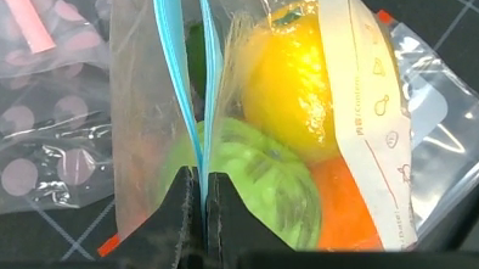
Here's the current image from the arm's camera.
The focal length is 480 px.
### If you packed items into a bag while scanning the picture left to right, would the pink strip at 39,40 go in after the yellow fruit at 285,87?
no

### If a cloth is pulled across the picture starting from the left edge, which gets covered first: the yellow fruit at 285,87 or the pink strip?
the pink strip

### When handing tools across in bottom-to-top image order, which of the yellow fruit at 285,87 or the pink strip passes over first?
the yellow fruit

